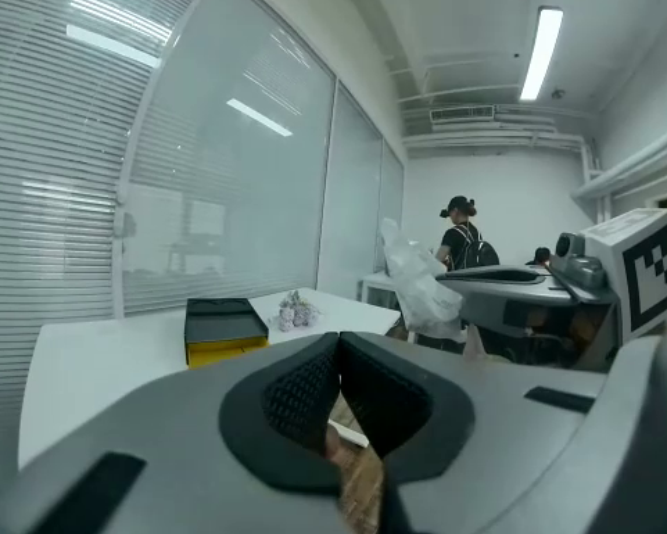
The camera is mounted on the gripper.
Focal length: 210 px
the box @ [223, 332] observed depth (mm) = 501
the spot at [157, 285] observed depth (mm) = 599
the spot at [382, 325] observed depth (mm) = 820
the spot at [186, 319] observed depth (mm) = 483
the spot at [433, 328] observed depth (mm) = 152
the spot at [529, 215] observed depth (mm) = 2416
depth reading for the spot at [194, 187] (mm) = 642
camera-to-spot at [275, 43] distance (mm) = 700
